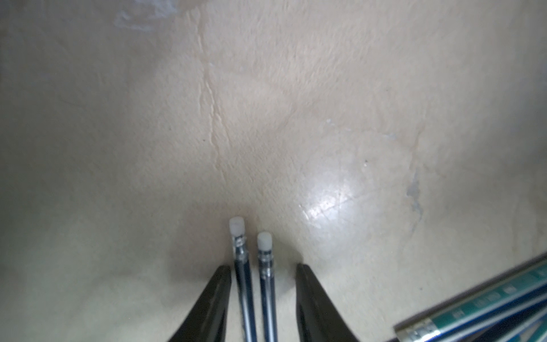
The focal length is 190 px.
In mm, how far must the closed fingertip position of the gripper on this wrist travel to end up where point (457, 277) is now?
96

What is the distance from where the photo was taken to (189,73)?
0.069 meters

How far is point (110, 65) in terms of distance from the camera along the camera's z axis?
0.220 feet

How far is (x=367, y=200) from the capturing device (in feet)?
0.277

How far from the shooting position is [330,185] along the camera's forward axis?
8.2cm

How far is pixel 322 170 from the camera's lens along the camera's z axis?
0.263ft

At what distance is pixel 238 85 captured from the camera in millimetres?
71

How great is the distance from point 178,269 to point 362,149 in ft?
0.305

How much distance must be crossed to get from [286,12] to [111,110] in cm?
7.1

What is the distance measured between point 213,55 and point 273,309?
0.342 feet

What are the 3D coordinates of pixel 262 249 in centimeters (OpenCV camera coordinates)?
(-0.1, 3.4, 8.3)

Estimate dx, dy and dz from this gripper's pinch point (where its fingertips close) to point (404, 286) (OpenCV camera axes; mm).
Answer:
(69, 6, 0)

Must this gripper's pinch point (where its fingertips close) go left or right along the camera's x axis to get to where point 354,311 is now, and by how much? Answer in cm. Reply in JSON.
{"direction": "right", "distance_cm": 4.5}

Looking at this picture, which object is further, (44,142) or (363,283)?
(363,283)

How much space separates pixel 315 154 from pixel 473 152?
68 mm

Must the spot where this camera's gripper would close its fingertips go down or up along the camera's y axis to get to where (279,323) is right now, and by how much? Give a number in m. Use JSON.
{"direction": "down", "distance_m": 0.022}

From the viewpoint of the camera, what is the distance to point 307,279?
8.3cm

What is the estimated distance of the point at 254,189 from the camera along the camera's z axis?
0.080m

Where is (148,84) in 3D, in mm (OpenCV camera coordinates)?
(-43, -28, 69)

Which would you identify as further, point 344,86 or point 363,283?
point 363,283

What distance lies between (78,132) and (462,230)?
16.9 centimetres

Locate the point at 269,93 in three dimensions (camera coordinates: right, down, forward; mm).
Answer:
(1, -26, 72)

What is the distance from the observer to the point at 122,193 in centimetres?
7.8
